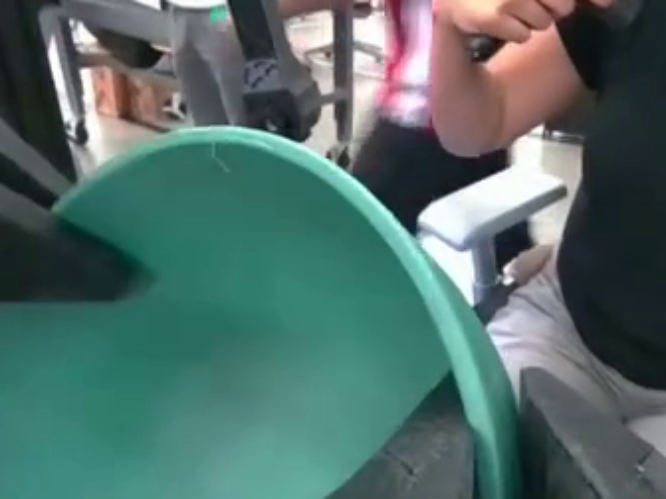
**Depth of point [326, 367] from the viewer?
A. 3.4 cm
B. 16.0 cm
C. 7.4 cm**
B.

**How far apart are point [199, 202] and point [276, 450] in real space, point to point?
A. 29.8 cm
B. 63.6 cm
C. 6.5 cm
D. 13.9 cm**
C.

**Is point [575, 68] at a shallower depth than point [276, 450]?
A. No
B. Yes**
A.

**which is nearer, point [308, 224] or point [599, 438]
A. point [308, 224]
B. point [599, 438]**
B.

